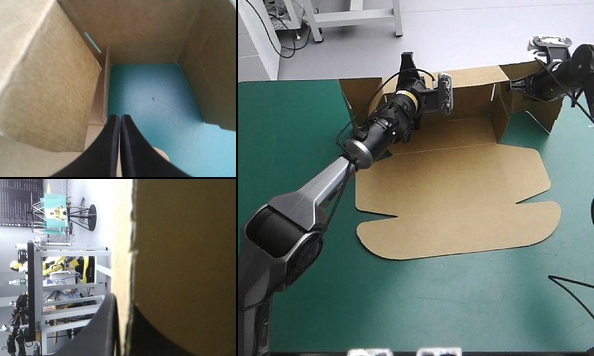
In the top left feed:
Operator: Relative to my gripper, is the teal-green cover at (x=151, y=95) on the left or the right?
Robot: right
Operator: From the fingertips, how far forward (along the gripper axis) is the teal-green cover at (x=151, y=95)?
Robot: 15.3 cm
